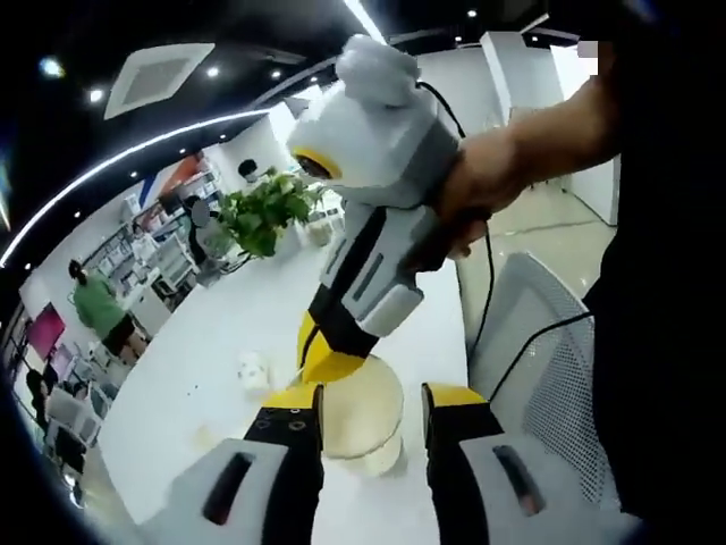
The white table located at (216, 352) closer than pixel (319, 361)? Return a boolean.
False

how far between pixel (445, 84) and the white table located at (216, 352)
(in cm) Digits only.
569.3

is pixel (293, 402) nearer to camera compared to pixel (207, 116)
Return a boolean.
True

